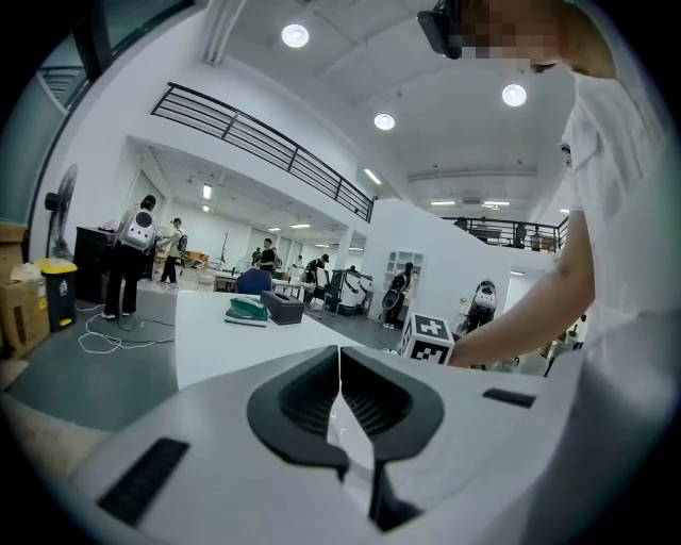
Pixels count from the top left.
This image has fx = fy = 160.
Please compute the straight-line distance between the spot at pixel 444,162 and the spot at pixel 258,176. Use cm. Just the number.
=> 566.0
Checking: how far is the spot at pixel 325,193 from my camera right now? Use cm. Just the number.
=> 379.4
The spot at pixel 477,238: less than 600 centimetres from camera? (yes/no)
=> Yes
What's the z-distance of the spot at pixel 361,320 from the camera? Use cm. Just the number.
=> 358.3
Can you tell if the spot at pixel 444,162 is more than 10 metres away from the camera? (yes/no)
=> No
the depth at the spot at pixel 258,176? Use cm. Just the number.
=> 258.3
